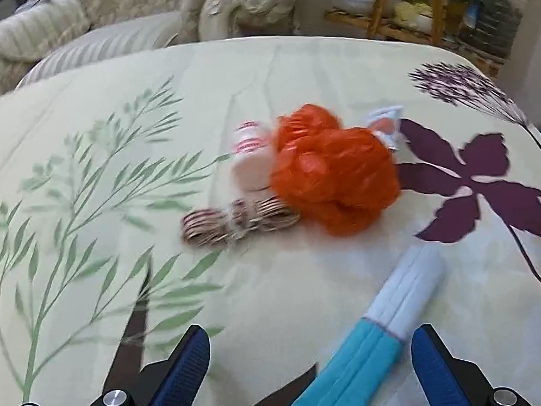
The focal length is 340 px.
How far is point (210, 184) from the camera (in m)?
0.177
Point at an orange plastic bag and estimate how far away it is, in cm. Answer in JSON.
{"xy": [333, 174], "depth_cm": 13.3}
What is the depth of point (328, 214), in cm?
14.7
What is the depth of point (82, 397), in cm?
10.2
